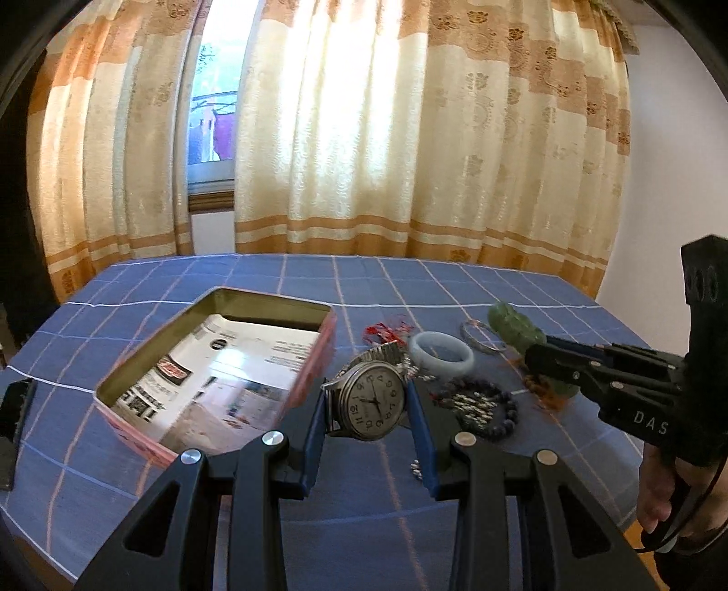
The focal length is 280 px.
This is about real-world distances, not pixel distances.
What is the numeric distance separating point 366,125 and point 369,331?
0.69 m

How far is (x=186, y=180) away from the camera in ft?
2.19

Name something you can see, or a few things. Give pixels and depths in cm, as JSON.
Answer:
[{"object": "tin", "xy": [328, 327], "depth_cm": 25.3}, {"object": "counter", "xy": [455, 282], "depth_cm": 49.3}, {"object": "watch", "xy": [374, 400], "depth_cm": 11.1}]

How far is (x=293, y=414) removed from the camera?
0.298 feet

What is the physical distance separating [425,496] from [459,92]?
102.9cm

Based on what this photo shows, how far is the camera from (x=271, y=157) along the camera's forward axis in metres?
0.70

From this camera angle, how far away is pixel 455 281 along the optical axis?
49.8cm

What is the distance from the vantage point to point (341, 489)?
0.15 m

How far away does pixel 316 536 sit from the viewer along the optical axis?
0.406 feet

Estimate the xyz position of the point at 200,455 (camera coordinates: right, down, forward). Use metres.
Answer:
(-0.048, 0.041, 0.063)

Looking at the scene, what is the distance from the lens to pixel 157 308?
0.31 metres

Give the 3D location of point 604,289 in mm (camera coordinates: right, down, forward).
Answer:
(1448, -148, 1241)

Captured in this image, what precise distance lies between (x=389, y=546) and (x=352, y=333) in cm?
23.2

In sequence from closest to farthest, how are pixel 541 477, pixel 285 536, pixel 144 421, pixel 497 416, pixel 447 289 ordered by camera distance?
pixel 541 477
pixel 285 536
pixel 144 421
pixel 497 416
pixel 447 289

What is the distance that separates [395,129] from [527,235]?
70.7 cm

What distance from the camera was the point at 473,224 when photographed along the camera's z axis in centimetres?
87.8

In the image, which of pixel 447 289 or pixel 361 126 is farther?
pixel 361 126

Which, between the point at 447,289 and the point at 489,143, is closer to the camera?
the point at 447,289
